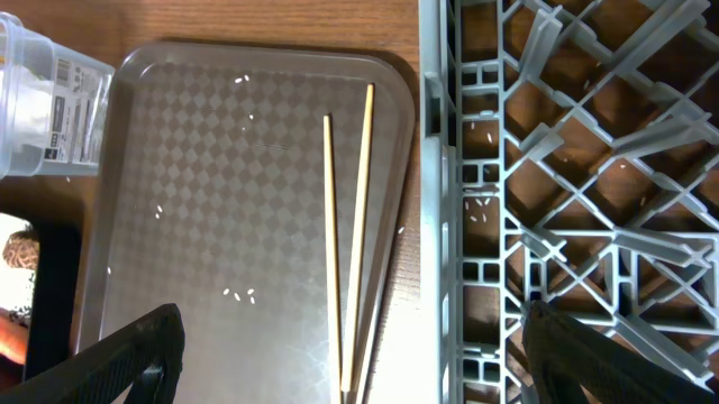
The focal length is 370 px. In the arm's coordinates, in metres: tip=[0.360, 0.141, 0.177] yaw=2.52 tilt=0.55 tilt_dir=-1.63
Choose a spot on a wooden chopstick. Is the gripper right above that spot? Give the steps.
Wooden chopstick: at (363, 175)
Going straight down, the gripper lands at: (412, 277)
Offset right in the picture: about -0.053 m
Offset up in the picture: about 0.059 m
Picture right, in the arm's axes = (cos(yaw), sin(yaw)) = (cos(2.52), sin(2.52)) = (-0.813, 0.582)
Picture up, in the arm's axes = (-sin(yaw), cos(yaw)) = (-0.582, -0.813)
Move = offset right * picture right + offset up * picture up = -0.053 * (-0.813, 0.582) + 0.059 * (-0.582, -0.813) = (0.009, -0.079) m
Goal = tip + move = (0.360, 0.141) + (0.009, -0.079) = (0.369, 0.062) m
Distance to move = sqrt(0.009^2 + (-0.079)^2) = 0.080 m
Lined up (within 0.02 m)? 0.080 >= 0.02, so no
